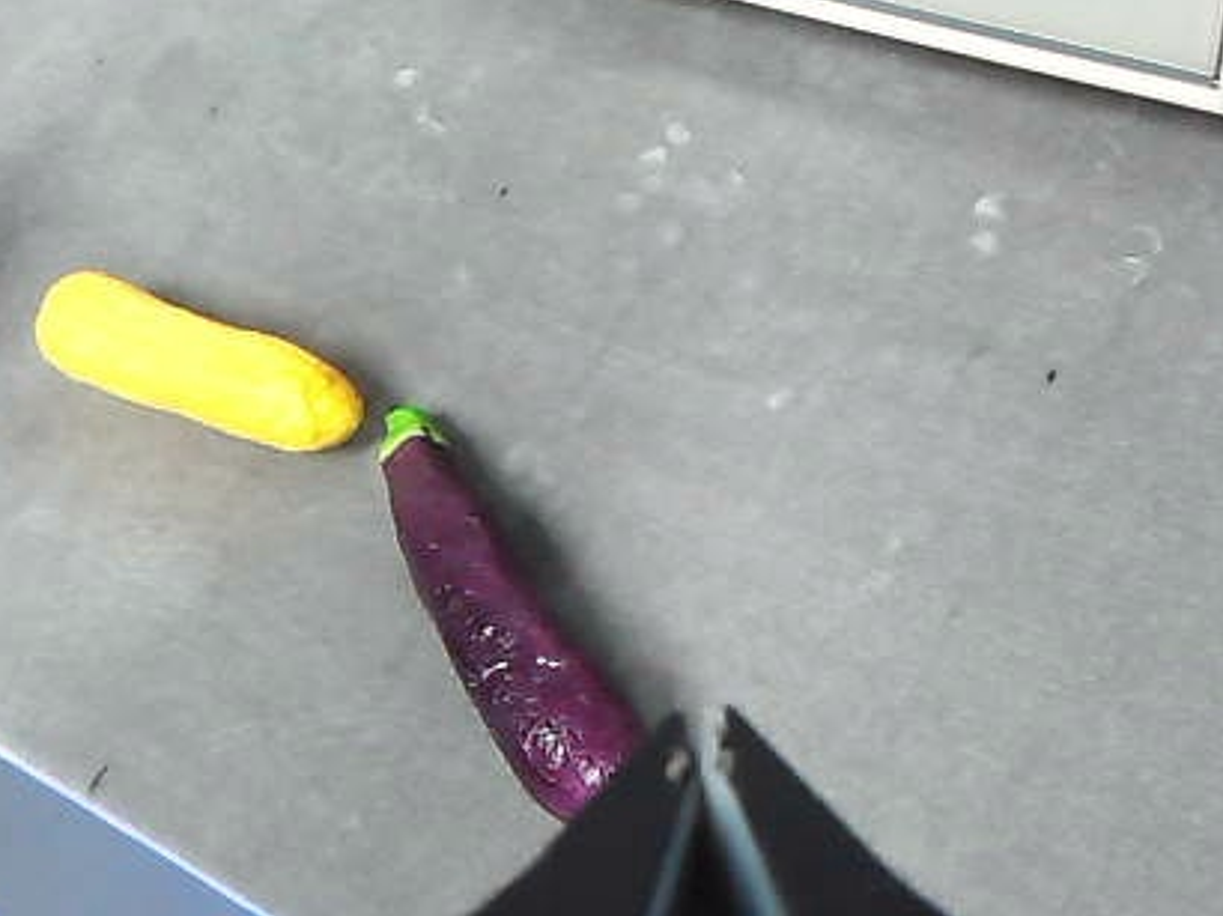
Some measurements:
If the screen darkens row by row starting at the bottom, which of the purple eggplant or the yellow corn cob goes dark first?
a. the yellow corn cob
b. the purple eggplant
Answer: b
A cursor meant for the purple eggplant was placed on the yellow corn cob by mistake. Which direction, as seen in this photo, corrects it: right or left?
a. right
b. left
Answer: a
If the yellow corn cob tows the purple eggplant behind it, which way is the pair heading in the image, left or right?
a. right
b. left
Answer: b
